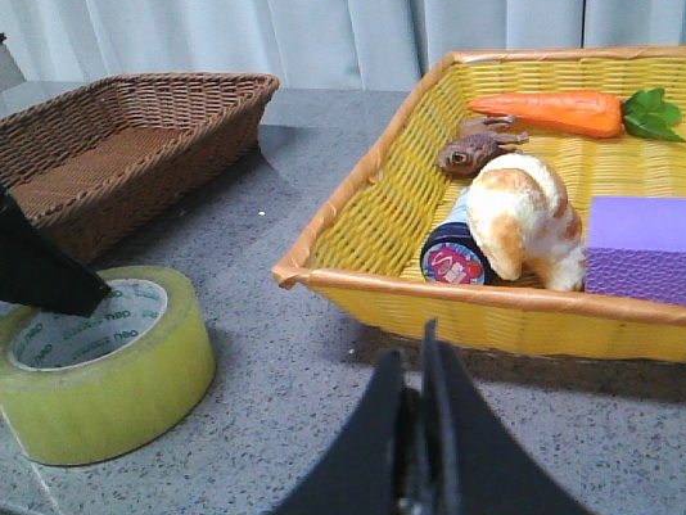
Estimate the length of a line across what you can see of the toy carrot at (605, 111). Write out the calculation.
Actual size ≈ 19.0 cm
Endpoints: (469, 104), (679, 115)
Apparent size = √((679 - 469)² + (115 - 104)²) = 210 px
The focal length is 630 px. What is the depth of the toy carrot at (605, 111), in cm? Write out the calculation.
Depth = focal length × actual size / apparent size = 630 × 19.0 / 210 = 57.0 cm
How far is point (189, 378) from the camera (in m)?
0.35
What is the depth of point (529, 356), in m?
0.36
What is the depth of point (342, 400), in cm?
34.5
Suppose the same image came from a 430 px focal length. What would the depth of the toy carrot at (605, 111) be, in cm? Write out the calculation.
Depth = focal length × actual size / apparent size = 430 × 19.0 / 210 = 38.9 cm
